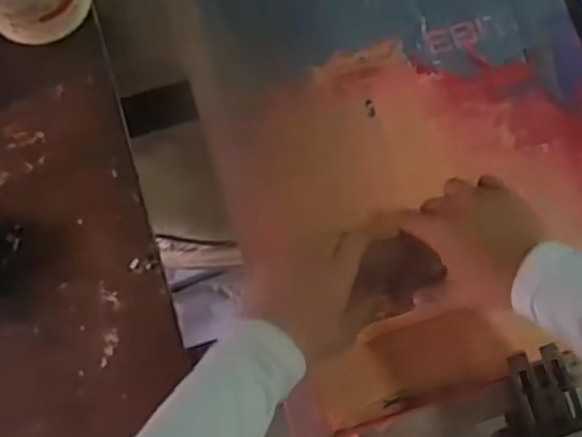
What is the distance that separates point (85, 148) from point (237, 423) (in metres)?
0.373

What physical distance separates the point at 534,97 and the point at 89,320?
49.6 centimetres

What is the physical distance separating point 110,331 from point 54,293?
0.065 metres

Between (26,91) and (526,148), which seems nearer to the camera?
(526,148)

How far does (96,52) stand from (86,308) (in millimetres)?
276

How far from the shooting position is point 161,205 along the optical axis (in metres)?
1.196

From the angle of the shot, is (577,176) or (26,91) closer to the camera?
(577,176)

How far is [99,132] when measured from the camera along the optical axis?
696 millimetres

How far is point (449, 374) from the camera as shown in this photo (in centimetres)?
57.6

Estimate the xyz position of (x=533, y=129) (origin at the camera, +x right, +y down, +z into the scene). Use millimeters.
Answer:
(256, -95, 626)

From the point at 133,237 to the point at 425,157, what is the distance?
299mm

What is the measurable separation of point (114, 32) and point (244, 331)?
3.540 ft

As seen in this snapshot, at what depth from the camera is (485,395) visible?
565mm

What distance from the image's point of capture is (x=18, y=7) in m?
0.669

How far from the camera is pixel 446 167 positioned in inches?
25.11

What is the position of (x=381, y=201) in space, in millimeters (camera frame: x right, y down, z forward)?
(98, -17, 651)

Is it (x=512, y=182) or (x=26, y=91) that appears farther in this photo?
(x=26, y=91)

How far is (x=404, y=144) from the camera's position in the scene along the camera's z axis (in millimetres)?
650

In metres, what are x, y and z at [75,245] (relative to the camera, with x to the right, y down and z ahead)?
(-0.197, 0.028, 0.664)

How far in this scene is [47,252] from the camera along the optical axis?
662 millimetres

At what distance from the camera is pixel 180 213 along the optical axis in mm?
1206
